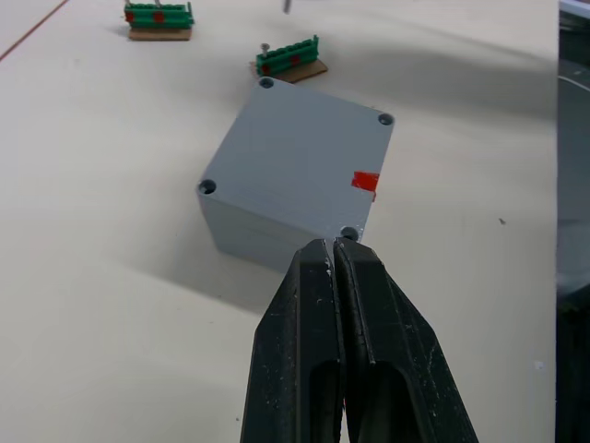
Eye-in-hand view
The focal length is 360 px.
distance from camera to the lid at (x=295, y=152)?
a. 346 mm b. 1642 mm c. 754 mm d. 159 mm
d

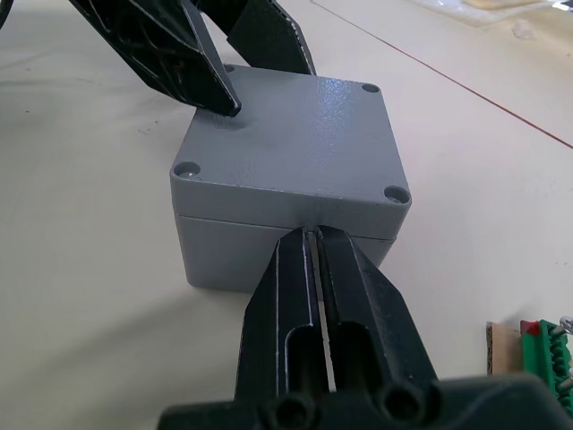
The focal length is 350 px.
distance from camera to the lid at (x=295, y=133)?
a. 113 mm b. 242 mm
a

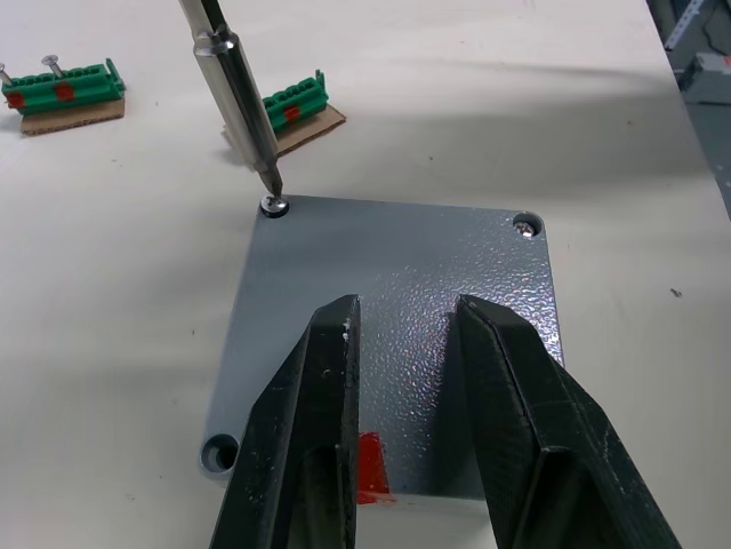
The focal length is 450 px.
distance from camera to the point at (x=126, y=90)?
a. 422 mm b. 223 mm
b

